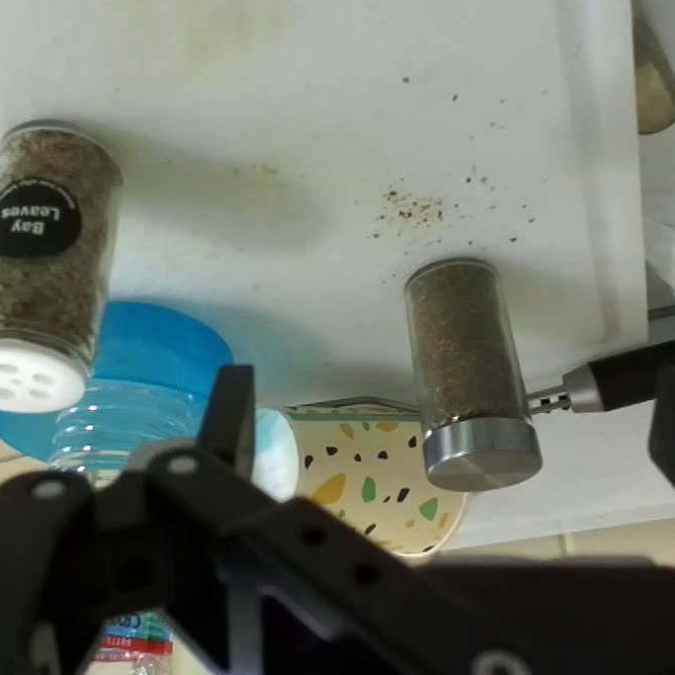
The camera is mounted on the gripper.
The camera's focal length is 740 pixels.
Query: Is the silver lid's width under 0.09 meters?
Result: Yep.
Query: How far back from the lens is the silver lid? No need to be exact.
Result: I'd estimate 0.27 meters.
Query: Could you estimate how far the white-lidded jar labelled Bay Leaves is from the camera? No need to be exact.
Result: I'd estimate 0.22 meters.
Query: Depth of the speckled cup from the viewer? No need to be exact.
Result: That's 0.36 meters.
